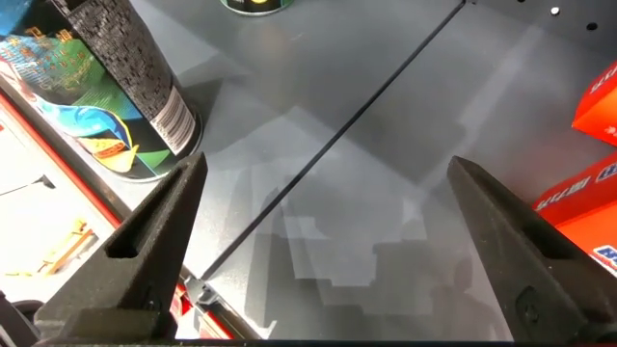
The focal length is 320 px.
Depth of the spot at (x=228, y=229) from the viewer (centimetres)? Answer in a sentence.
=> The spot at (x=228, y=229) is at a depth of 19cm.
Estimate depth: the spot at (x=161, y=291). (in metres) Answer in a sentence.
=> The distance from the camera to the spot at (x=161, y=291) is 0.08m.
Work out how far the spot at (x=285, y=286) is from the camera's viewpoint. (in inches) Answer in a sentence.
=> Seen from the camera, the spot at (x=285, y=286) lies at a depth of 7in.
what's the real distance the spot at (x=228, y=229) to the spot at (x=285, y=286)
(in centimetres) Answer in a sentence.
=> The Euclidean distance from the spot at (x=228, y=229) to the spot at (x=285, y=286) measures 5cm.
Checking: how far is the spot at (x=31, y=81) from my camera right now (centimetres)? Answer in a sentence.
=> From the viewpoint of this photo, the spot at (x=31, y=81) is 12cm away.
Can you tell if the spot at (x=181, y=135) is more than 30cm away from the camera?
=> no
